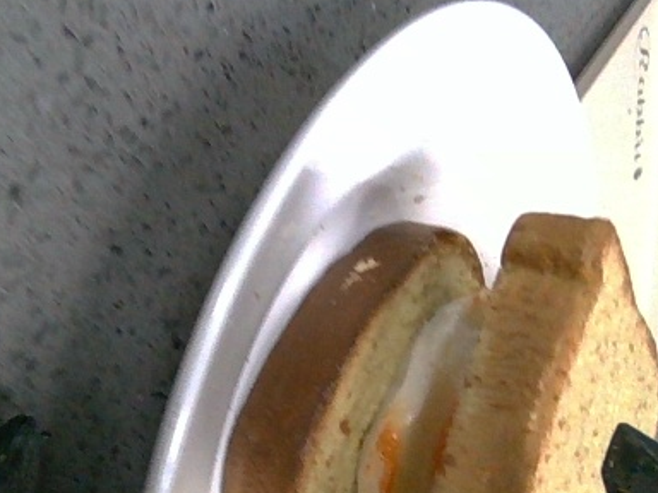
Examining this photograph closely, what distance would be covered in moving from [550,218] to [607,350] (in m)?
0.03

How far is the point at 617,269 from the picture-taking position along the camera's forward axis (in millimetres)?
142

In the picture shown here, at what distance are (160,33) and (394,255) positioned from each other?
75 mm

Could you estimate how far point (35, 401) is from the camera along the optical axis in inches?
4.02

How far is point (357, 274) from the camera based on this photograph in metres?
0.16

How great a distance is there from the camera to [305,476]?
13.6 centimetres

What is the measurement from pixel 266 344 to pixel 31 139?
0.227ft

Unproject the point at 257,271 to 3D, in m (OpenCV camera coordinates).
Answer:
(-0.010, 0.004, 0.098)

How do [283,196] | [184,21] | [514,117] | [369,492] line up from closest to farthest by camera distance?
[283,196] < [184,21] < [369,492] < [514,117]

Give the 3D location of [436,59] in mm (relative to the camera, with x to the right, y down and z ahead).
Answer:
(20, -36, 139)

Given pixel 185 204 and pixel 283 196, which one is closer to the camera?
pixel 283 196

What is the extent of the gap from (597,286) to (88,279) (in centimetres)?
9.2

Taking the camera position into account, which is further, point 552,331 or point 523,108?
point 523,108

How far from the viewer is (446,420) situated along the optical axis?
5.54 inches

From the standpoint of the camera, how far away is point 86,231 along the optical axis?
0.348 feet

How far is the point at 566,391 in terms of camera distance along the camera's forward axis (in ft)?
0.42

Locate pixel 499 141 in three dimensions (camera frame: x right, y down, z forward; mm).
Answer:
(44, -27, 188)

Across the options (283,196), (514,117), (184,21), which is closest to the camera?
(283,196)

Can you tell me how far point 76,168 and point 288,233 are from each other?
3.4 cm

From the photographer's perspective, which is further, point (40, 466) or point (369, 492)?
point (369, 492)

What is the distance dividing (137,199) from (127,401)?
0.04 metres

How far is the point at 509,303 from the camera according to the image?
5.32 inches

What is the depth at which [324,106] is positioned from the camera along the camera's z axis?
10.3 centimetres
